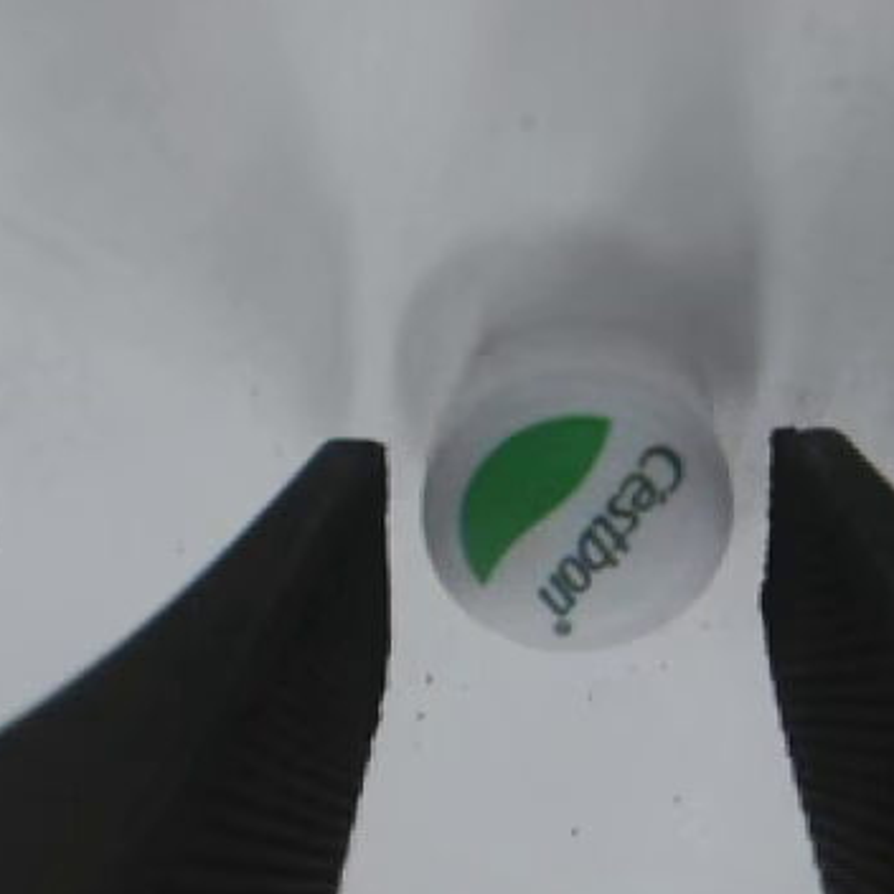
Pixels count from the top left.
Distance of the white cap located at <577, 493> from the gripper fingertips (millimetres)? 8 mm
